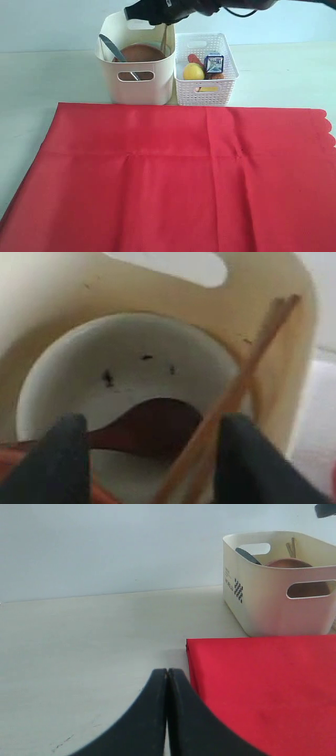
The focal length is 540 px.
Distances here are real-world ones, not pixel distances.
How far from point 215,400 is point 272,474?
0.758 feet

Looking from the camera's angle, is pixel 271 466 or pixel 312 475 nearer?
pixel 271 466

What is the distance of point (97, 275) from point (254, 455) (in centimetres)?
24.5

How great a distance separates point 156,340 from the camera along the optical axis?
340 mm

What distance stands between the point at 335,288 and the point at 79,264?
6.40 inches

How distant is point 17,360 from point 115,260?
0.095 meters

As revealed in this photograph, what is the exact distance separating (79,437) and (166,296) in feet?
0.732

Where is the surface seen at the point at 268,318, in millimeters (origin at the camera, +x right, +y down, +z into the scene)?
(51, -30, 276)

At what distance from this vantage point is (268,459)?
0.323ft

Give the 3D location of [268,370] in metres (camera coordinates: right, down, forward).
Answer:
(0.053, -0.004, 0.290)

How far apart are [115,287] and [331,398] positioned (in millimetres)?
139

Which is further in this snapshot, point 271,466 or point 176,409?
point 176,409

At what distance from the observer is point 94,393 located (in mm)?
360

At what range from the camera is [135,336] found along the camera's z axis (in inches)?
13.44

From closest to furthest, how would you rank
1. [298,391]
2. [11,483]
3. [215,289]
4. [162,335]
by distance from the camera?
[11,483]
[298,391]
[215,289]
[162,335]

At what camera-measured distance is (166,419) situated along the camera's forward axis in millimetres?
340

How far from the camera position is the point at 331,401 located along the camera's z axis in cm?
30.1

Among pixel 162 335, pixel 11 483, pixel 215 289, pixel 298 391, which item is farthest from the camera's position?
pixel 162 335

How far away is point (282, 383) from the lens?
0.254m

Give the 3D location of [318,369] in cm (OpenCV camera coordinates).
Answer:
(7.7, -0.5, 28.5)

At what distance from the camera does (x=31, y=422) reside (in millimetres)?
309

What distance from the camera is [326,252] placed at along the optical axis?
32.3 centimetres

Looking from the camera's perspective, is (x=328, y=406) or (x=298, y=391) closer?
(x=298, y=391)
